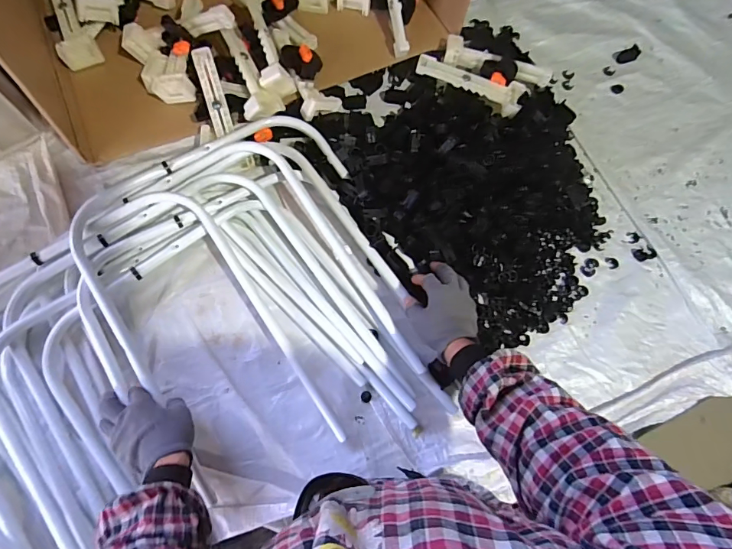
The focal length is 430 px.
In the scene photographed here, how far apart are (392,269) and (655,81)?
2.236 feet

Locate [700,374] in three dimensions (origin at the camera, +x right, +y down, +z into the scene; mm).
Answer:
(510, 153, 681)

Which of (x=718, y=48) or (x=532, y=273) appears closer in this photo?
(x=532, y=273)

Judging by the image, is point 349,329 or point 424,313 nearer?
point 424,313

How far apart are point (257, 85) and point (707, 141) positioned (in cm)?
83.1

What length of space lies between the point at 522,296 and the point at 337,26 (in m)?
0.605

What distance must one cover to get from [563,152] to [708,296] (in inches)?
13.04

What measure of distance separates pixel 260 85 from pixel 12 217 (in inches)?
17.85

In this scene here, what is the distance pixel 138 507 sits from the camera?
16.19 inches

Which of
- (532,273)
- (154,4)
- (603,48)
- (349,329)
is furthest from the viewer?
(603,48)

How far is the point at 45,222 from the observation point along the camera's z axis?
662 millimetres

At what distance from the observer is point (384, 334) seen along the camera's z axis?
2.052 feet

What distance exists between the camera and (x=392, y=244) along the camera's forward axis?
67.5cm

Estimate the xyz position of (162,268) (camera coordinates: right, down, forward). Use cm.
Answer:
(-32.4, -0.9, 66.3)

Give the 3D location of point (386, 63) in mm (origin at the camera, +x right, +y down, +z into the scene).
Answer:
(36, -393, 797)

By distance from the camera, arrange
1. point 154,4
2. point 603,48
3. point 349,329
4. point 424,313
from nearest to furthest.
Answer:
point 424,313, point 349,329, point 154,4, point 603,48

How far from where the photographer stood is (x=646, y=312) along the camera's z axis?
719 millimetres

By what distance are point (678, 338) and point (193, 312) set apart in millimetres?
772

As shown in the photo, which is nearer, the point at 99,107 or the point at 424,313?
the point at 424,313

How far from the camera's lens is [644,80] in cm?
86.8

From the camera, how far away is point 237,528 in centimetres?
54.9

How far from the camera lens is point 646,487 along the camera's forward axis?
0.326 m

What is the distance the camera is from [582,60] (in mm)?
877
